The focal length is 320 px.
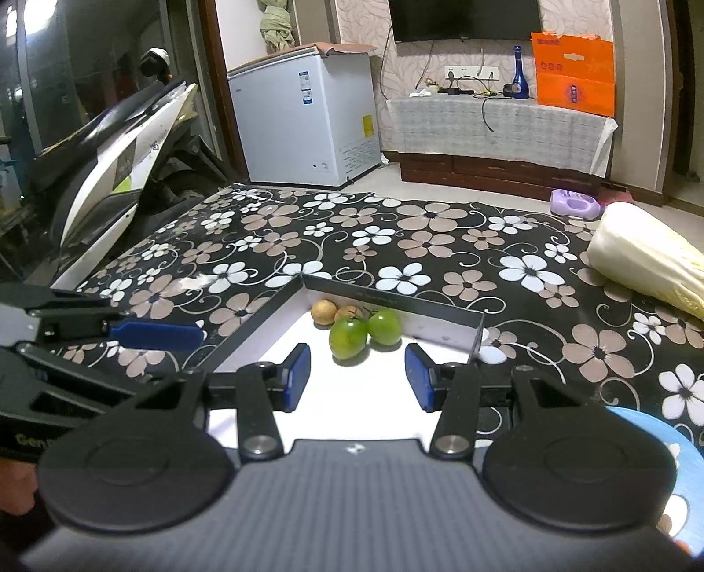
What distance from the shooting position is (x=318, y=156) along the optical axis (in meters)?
1.831

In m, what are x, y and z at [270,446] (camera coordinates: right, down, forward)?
(-0.017, 0.034, 0.055)

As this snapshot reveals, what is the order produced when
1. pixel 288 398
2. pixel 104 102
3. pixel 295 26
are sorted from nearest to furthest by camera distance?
pixel 288 398, pixel 104 102, pixel 295 26

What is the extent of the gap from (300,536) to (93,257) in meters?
1.138

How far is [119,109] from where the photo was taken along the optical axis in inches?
31.61

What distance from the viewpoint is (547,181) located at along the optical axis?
4.617 ft

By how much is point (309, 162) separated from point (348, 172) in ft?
0.793

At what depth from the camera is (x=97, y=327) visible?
0.134 meters

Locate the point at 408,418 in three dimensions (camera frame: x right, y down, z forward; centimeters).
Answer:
(3.5, 10.1, 20.6)

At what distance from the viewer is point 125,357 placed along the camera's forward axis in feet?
0.950

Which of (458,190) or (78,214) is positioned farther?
(458,190)

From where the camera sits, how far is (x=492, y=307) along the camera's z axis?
0.288m

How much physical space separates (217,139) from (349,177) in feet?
3.438

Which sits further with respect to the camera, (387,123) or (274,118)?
(387,123)

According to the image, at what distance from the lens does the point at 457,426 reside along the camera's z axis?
6.2 cm

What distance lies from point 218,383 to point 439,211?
0.441 m

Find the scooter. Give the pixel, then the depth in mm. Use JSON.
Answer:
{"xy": [110, 145], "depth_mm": 801}

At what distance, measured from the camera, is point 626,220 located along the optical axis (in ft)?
0.807
